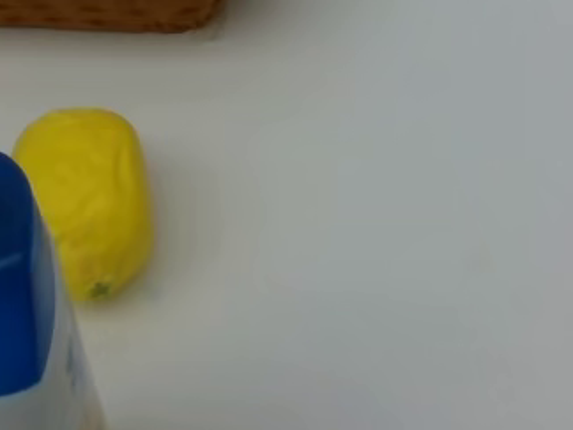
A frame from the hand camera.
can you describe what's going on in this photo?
a yellow lemon sits on a plain pale surface, partly behind a white and blue object that looks like a bottle at the left edge. the corner of something brown and textured pokes in at the top left, and the rest of the surface is empty.

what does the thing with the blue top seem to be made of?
it looks like it's made of plastic.

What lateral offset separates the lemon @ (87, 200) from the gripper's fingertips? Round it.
Relative to the jaws, the side-to-side position of the lemon @ (87, 200) is 2 inches to the left.

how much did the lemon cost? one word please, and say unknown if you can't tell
unknown

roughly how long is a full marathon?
about 42 kilometres

